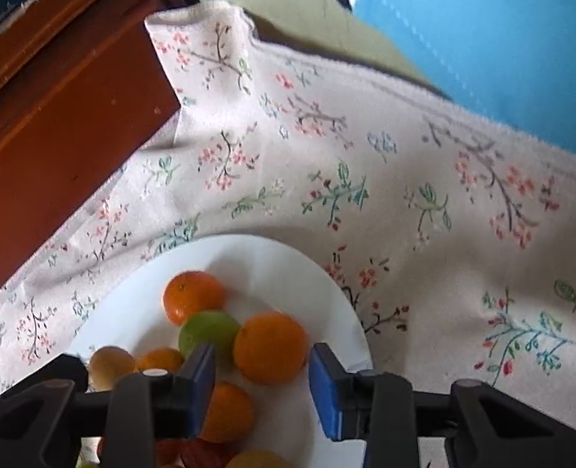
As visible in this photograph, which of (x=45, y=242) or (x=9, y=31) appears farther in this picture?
(x=45, y=242)

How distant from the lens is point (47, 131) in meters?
0.299

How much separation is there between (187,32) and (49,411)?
0.782 feet

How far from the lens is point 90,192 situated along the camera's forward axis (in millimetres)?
349

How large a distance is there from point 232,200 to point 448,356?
0.168m

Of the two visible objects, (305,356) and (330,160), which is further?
(330,160)

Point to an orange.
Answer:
[270,346]

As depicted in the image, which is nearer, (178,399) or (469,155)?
(178,399)

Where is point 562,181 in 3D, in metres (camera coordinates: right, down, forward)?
(0.079, -0.015, 0.111)

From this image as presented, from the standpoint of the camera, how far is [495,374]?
16.2 centimetres

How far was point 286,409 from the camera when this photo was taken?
7.41 inches

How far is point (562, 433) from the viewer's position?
2.47 inches

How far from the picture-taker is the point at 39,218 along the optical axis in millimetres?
334

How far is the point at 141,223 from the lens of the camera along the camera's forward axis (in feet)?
1.048

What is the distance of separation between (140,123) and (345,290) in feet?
0.720

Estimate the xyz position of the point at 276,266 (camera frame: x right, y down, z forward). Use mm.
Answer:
(-6, 16, 229)

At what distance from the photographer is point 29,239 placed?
0.340 metres

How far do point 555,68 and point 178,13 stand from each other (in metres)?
0.234
